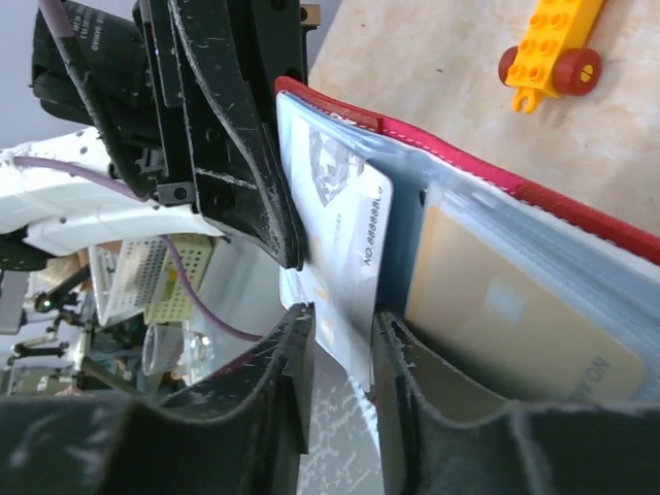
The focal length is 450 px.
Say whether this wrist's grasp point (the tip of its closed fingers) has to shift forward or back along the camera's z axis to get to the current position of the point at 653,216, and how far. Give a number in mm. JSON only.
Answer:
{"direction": "forward", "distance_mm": 78}

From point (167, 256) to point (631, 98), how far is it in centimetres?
77.2

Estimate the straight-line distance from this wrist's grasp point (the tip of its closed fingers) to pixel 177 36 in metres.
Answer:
0.130

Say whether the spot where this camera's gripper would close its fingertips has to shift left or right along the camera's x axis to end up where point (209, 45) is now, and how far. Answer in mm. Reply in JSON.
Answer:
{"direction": "left", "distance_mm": 51}

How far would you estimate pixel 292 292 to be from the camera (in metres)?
0.180

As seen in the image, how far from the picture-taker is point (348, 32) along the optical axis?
1.812 feet

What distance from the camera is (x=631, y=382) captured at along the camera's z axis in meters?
0.077

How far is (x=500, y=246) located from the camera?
9.2cm

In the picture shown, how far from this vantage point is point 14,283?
69.4 centimetres

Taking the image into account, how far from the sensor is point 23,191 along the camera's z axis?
1.204 feet

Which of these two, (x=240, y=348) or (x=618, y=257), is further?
(x=240, y=348)

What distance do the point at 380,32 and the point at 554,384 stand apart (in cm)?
47.6

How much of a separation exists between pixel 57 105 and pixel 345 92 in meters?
0.340

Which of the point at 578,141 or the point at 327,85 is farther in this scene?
the point at 327,85

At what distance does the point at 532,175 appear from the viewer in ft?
0.966

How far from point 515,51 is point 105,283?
89.6 cm

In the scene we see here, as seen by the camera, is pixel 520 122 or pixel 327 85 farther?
pixel 327 85

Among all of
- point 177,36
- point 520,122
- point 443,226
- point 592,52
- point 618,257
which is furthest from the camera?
point 520,122

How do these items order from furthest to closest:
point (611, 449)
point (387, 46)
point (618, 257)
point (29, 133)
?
point (29, 133) > point (387, 46) > point (618, 257) > point (611, 449)

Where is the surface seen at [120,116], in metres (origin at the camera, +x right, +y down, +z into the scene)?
(-0.120, -0.075, 0.261)

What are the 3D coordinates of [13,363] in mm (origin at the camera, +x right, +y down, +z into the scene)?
(-2013, 742, 2919)

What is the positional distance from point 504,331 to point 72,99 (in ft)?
0.860

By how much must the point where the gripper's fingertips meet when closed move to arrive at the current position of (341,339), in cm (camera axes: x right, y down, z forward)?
(0.0, 1.1, 0.7)

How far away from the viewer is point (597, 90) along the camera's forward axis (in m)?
0.263

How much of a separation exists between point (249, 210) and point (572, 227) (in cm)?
13.7

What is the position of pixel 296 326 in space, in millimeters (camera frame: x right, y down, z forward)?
(-9, 21, 117)

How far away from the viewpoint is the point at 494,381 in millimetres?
106
